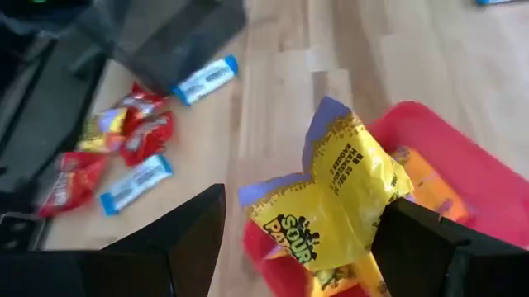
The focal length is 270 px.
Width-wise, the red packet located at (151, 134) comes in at 0.040 meters.
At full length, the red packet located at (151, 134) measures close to 0.075 meters.
